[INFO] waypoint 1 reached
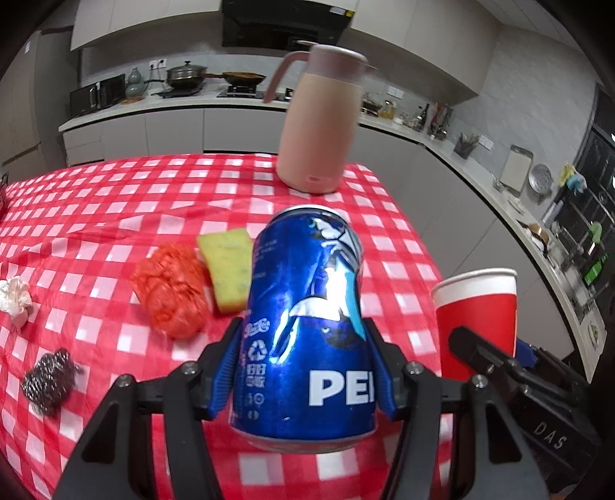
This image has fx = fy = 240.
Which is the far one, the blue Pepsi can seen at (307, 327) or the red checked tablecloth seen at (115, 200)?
red checked tablecloth
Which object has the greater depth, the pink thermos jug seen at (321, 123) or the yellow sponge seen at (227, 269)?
pink thermos jug
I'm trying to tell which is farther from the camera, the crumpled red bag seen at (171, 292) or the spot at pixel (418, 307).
spot at pixel (418, 307)
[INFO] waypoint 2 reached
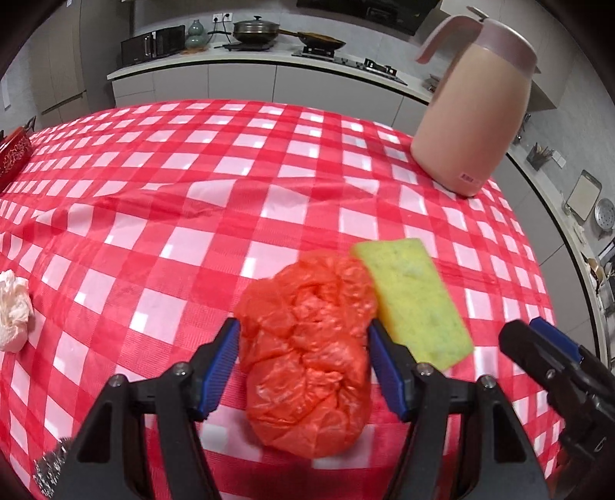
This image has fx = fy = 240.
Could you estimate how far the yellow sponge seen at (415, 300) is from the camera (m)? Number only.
0.137
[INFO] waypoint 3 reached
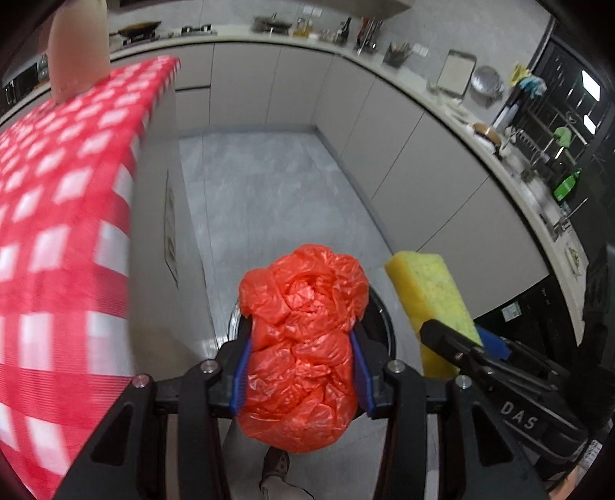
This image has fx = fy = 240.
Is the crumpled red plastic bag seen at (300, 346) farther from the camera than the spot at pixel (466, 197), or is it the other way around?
spot at pixel (466, 197)
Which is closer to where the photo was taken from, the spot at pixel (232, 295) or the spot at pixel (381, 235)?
spot at pixel (232, 295)
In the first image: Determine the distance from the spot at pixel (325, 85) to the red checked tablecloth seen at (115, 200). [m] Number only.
0.395
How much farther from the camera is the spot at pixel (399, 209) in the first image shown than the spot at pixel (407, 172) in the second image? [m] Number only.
0.181
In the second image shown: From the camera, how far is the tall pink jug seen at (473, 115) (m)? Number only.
0.175
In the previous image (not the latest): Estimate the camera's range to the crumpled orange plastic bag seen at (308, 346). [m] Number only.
0.090
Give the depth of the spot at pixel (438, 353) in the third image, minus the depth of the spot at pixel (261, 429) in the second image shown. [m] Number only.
0.040
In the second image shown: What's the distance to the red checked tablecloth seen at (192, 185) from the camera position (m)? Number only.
0.173
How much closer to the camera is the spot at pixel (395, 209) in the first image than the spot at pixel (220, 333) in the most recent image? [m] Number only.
0.464
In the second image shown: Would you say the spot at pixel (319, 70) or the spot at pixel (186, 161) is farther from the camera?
spot at pixel (319, 70)
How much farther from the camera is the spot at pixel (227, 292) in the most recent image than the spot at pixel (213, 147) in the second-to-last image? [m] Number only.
0.772
